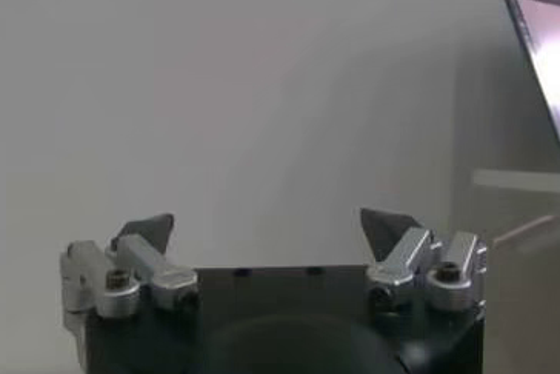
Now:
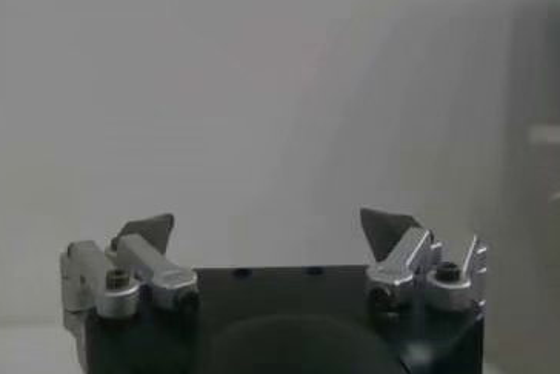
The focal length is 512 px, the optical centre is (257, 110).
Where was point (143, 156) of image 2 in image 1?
[87, 201]
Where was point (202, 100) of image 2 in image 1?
[149, 144]
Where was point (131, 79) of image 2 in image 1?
[76, 122]
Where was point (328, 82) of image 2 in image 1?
[278, 125]
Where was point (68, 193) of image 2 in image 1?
[4, 241]
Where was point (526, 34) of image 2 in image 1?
[471, 79]
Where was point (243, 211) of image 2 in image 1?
[191, 258]
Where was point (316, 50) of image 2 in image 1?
[266, 93]
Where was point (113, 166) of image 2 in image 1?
[54, 213]
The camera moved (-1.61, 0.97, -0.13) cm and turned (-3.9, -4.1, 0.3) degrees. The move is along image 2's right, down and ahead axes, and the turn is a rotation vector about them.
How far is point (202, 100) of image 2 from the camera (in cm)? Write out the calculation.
In image 1: (149, 144)
Lens distortion: small
With the camera's turn undone = (149, 144) rotated by (3.9, 4.1, -0.3) degrees = (187, 109)
Disparity in x = 187 − 202 = -15 px
Pixels from centre = 187 − 257 = -70 px
Depth = (focal length × move right − pixels from centre × move ahead) / disparity = (512 × (-1.61) − (-70) × (-0.13)) / (-15) = (-824.32 − 9.1) / (-15) = -833.42 / (-15) = 55.6 cm
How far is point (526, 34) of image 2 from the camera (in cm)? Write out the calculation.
In image 1: (471, 79)
Lens distortion: small
With the camera's turn undone = (471, 79) rotated by (3.9, 4.1, -0.3) degrees = (517, 41)
Disparity in x = 517 − 526 = -9 px, too small to triangulate
Depth ≈ 70.0 cm
